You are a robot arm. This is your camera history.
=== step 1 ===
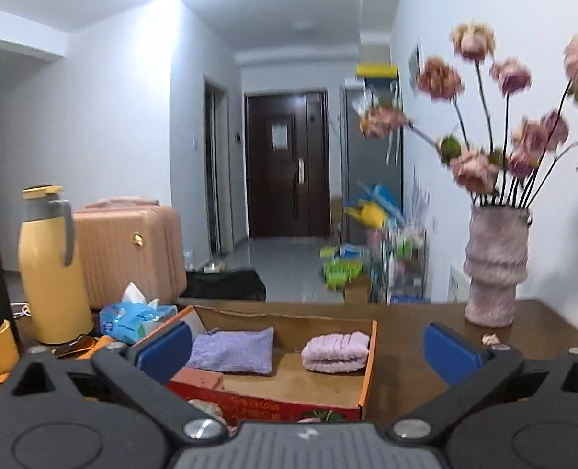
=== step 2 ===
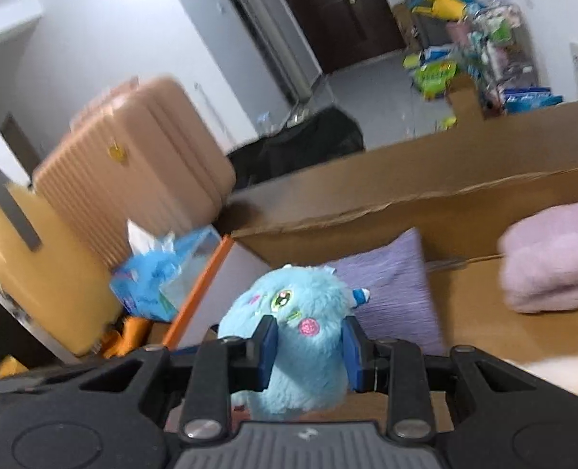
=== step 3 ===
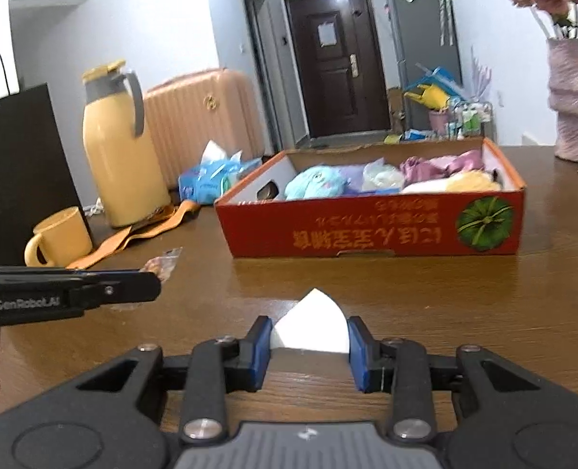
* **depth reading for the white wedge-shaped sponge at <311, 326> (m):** 0.13
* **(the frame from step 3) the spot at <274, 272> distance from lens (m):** 0.38
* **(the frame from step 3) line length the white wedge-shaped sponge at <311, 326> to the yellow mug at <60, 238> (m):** 0.54
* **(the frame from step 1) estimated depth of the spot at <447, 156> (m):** 0.56
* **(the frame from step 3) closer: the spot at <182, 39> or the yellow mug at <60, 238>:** yellow mug at <60, 238>
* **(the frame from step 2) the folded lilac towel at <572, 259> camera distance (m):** 0.16
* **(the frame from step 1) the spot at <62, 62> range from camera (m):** 2.85
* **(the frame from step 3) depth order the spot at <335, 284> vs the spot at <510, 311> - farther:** spot at <335, 284>
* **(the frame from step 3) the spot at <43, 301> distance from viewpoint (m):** 0.12
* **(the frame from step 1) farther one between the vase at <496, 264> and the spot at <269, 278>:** spot at <269, 278>
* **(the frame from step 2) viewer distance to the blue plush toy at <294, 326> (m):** 0.14
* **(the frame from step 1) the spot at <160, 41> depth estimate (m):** 2.70
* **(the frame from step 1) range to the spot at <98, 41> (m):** 2.77
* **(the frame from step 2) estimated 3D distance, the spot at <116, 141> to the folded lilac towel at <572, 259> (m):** 0.47
